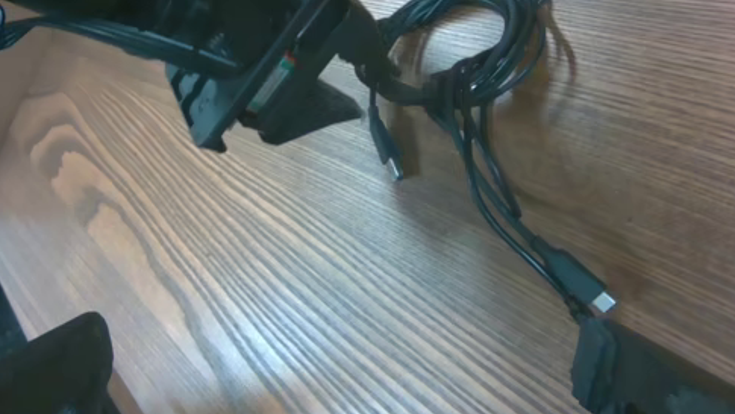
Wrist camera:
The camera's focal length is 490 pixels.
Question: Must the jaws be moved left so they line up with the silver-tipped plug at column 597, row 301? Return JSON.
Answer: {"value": false}

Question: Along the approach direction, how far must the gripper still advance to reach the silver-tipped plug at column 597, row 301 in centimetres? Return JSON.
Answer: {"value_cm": 10.1}

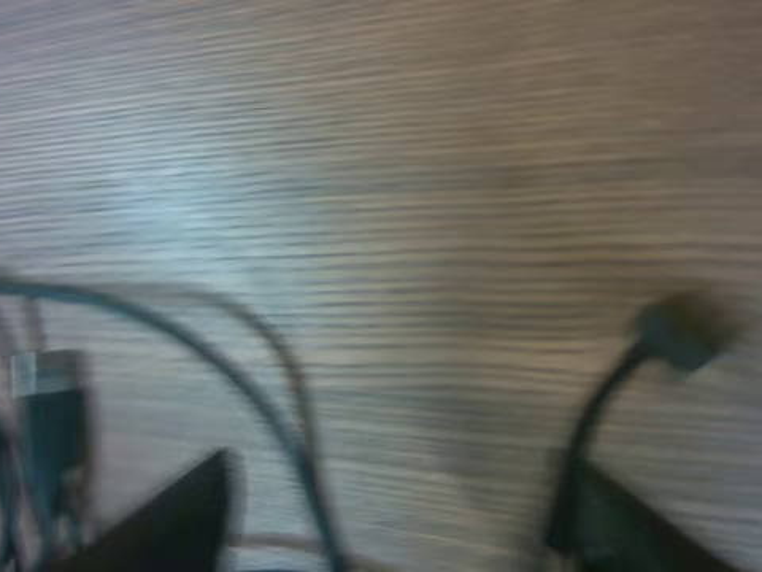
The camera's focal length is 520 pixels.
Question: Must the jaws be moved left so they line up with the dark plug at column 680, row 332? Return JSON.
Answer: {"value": false}

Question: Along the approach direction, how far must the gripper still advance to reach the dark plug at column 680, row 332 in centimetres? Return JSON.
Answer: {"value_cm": 2.8}

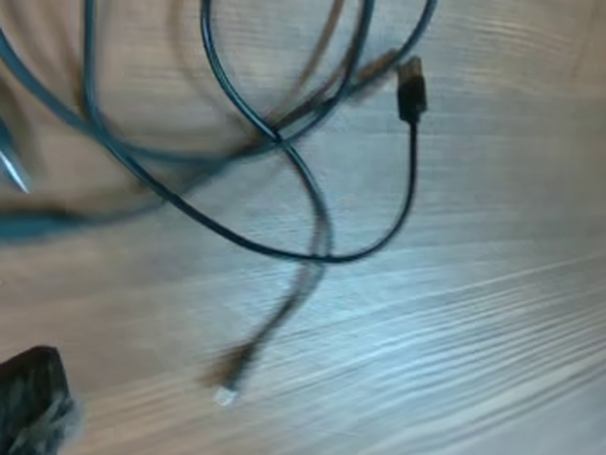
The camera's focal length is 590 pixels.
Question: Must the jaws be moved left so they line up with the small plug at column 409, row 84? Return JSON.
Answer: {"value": false}

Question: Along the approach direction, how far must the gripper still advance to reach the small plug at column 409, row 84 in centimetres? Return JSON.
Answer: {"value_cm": 19.1}

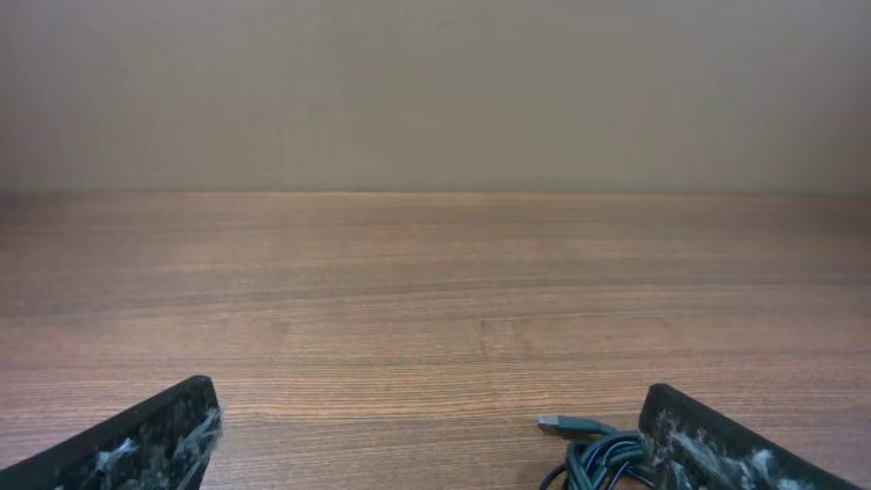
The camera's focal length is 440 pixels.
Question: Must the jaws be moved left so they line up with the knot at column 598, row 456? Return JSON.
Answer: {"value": false}

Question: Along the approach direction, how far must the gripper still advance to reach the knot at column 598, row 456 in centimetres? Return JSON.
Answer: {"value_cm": 11.0}

